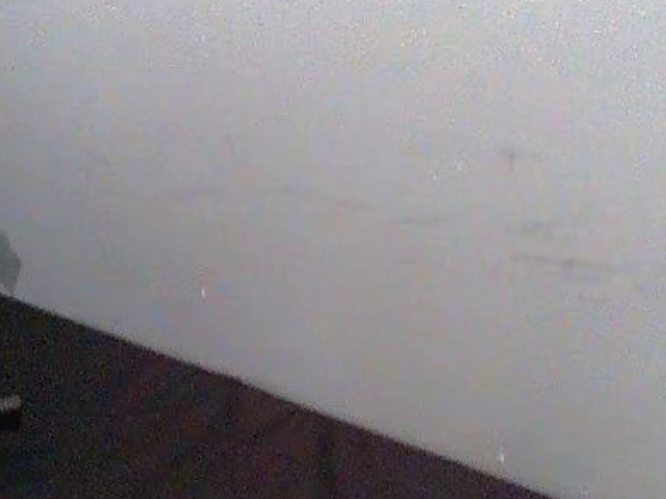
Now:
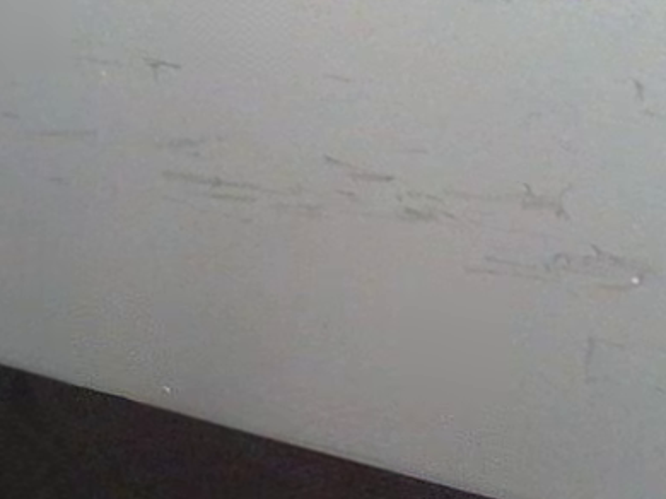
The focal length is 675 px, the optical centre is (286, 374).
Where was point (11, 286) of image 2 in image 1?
[358, 353]
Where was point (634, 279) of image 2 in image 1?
out of view
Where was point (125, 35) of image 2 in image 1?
[484, 130]
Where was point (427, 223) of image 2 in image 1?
out of view
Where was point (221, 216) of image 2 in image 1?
[572, 296]
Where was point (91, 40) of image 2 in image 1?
[450, 137]
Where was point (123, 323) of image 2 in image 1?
[462, 393]
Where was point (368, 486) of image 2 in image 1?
out of view
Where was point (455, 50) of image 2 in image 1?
out of view
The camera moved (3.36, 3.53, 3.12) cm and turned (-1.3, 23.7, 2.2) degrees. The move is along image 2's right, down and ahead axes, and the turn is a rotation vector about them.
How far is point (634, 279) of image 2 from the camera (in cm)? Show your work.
Same point in image 1: out of view, so can't triangulate
Estimated depth ≈ 35.9 cm
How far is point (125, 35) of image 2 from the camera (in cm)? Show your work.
Same point in image 1: (484, 130)
Lens distortion: small
Without the rotation = (484, 130) rotated by (1.3, -23.7, -2.2) degrees = (190, 118)
Shift in y = 118 - 35 = 83 px
Pixels from centre = 118 - 374 = -256 px
Depth = (focal length · move down - pixels from centre · move ahead) / shift = (675 · 3.53 - (-256) · 3.12) / 83 = (2382.75 - (-798.72)) / 83 = 3181.47 / 83 = 38.3 cm
